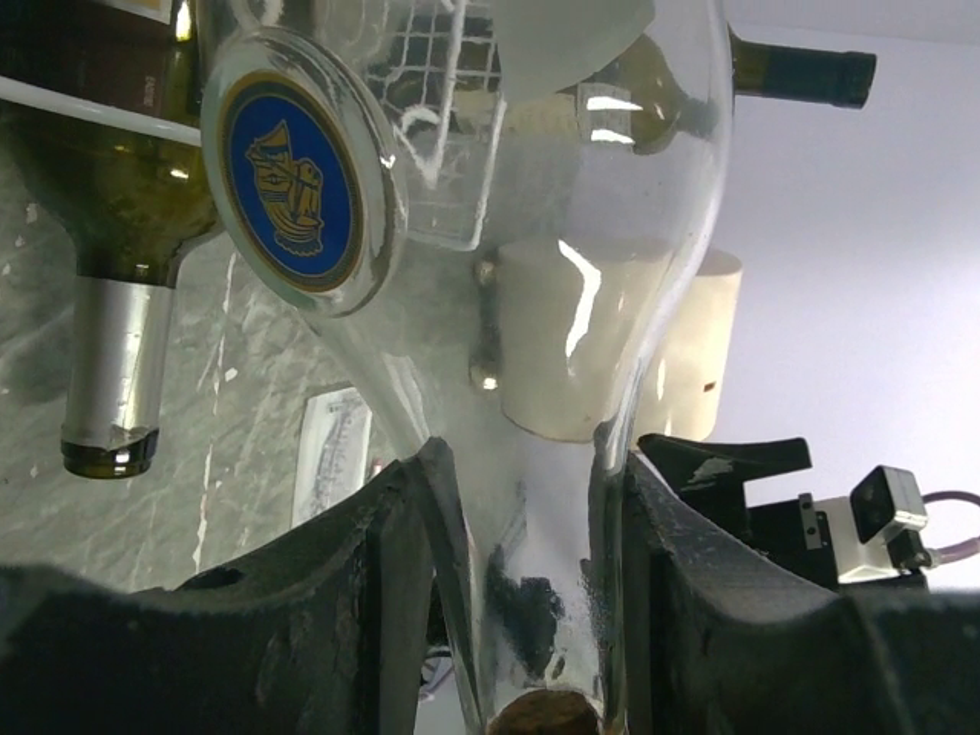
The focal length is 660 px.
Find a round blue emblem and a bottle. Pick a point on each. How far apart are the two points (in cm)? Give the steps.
Round blue emblem: at (288, 172), depth ≈ 9.9 cm
Bottle: at (109, 49), depth ≈ 18.1 cm
Difference in the image plane ≈ 10.2 cm
Depth difference = 18.1 - 9.9 = 8.2 cm
Total distance = sqrt(difference in the image plane^2 + depth difference^2) = sqrt(10.2^2 + 8.2^2) = 13.1 cm
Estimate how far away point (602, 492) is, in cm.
12.0
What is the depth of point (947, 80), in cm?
81.5
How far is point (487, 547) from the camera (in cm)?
11.7
